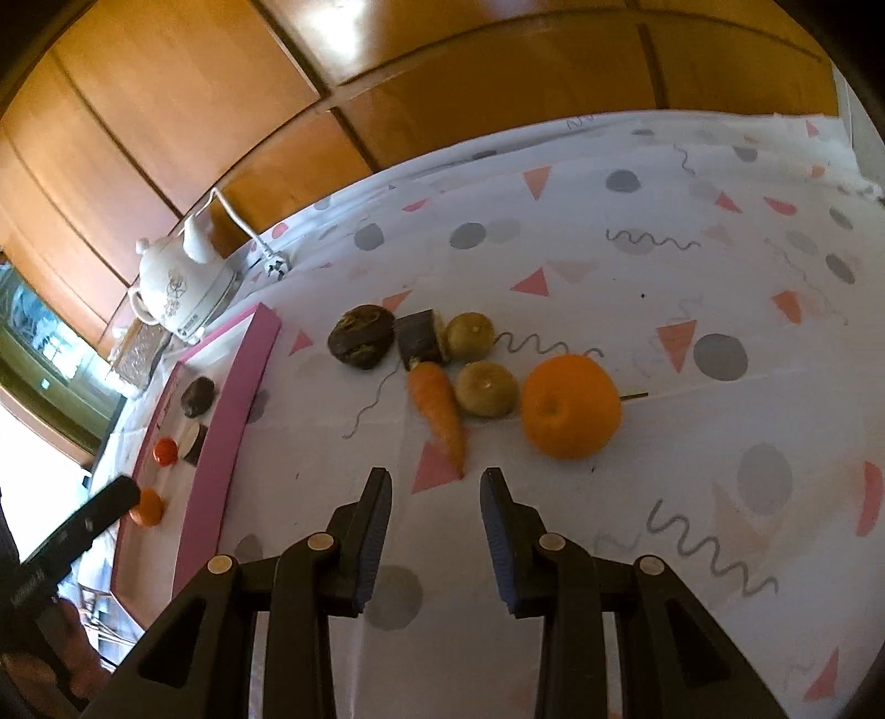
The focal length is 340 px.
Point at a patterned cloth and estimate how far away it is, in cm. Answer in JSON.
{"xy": [718, 332], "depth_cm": 12.6}
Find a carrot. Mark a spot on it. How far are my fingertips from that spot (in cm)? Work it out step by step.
Where the fingertips would meet: at (438, 479), depth ~ 12.9 cm
Carrot: at (440, 415), depth ~ 15.6 cm
Ahead = object depth - fingertip depth = 15.6 - 12.9 = 2.7 cm
Right of the fingertips ~ 0.1 cm
Down from the fingertips ~ -2.3 cm
Distance = sqrt(ahead**2 + right**2 + down**2) = sqrt(2.7**2 + 0.1**2 + (-2.3)**2) = 3.5 cm
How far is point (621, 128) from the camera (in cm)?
25.1
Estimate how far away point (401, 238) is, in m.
0.284
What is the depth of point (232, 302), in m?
0.439
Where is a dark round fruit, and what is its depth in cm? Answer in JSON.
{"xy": [361, 335], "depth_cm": 20.3}
